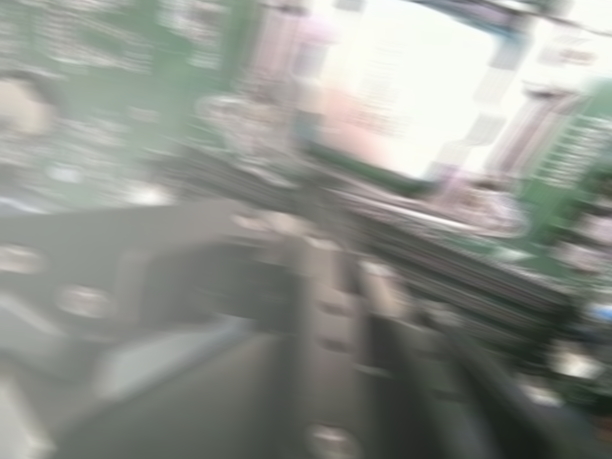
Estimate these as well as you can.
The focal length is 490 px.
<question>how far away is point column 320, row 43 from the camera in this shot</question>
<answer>0.127 meters</answer>
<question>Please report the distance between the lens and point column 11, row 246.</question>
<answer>0.073 meters</answer>
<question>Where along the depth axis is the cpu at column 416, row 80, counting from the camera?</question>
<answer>0.127 meters</answer>
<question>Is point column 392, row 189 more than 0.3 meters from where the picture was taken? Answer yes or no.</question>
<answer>no</answer>
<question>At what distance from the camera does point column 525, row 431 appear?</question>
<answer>0.095 meters</answer>
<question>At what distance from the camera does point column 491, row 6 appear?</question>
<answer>0.117 meters</answer>
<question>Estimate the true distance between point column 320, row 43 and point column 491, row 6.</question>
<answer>0.042 meters</answer>
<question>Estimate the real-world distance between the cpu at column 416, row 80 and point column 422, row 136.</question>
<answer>0.016 meters</answer>
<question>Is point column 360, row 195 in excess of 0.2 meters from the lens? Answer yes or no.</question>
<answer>no</answer>
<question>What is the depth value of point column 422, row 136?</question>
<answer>0.135 meters</answer>
